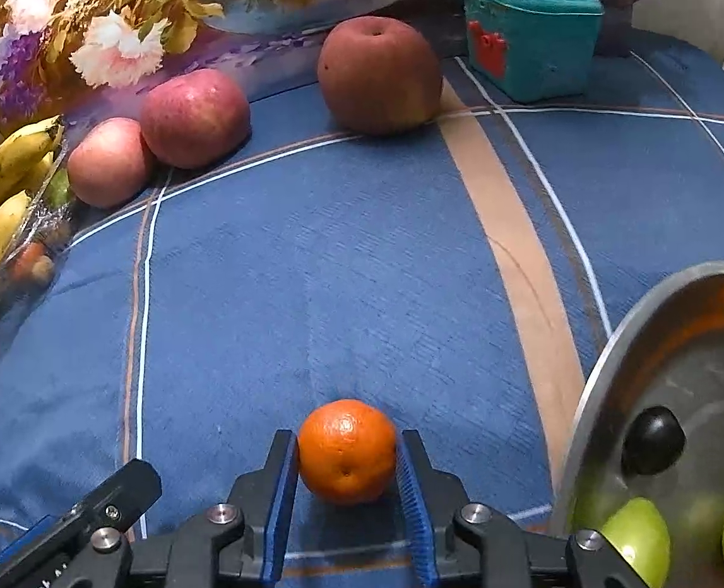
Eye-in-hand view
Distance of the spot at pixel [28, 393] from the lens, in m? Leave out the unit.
0.195
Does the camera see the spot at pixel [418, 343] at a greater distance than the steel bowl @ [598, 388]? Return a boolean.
true
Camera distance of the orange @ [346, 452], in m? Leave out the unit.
0.112
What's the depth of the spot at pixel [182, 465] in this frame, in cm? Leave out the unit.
15.8
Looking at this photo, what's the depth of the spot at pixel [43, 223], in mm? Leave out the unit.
213
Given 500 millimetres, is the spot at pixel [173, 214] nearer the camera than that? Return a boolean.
true
